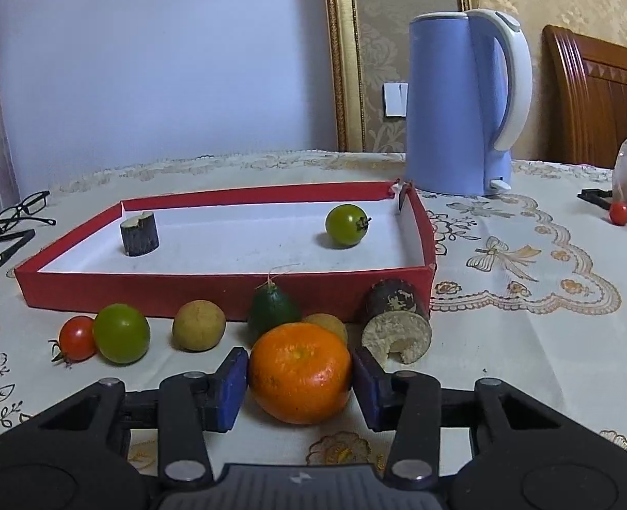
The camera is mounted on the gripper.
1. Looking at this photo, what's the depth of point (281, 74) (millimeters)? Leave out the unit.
1017
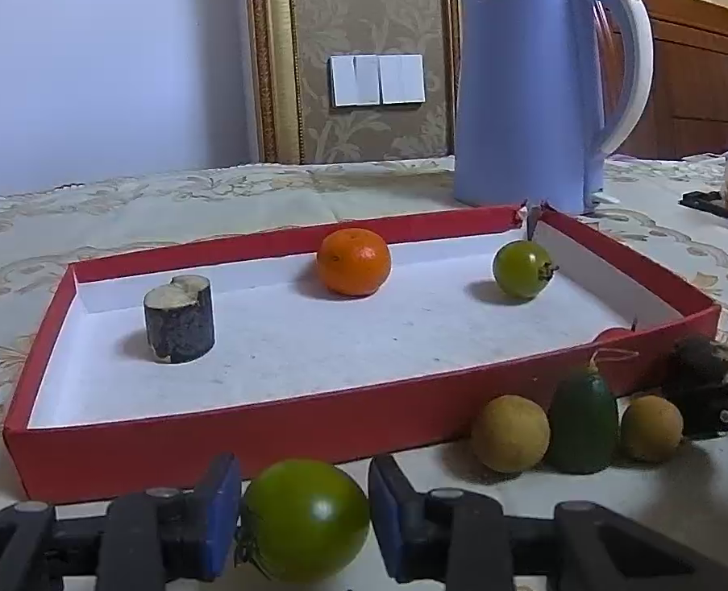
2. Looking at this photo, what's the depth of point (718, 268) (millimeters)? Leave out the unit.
401
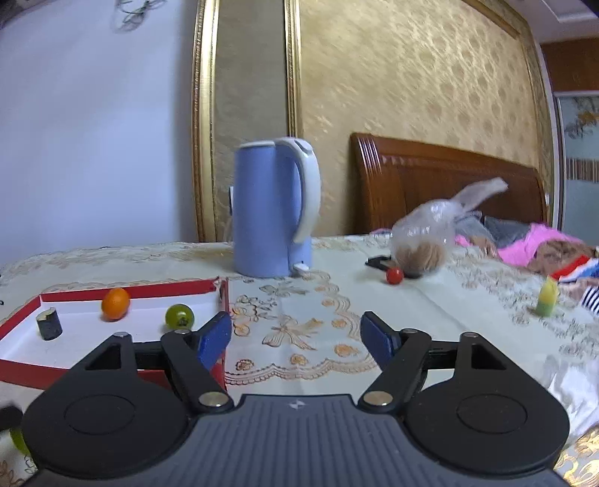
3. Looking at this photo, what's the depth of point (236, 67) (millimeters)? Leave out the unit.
885
